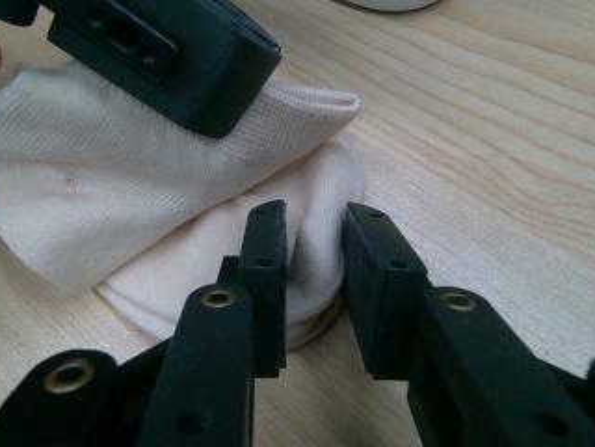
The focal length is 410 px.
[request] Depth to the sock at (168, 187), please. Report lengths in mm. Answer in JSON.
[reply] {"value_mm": 92}
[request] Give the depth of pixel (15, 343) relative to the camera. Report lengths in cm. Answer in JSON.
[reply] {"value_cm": 10.9}
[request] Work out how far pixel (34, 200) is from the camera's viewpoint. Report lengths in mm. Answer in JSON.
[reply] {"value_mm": 90}
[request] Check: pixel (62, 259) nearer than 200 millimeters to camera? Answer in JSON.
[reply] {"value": true}
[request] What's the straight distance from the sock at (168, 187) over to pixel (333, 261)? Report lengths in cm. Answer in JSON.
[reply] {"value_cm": 4.2}
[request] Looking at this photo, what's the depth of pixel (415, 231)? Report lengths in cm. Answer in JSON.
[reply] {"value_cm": 11.6}
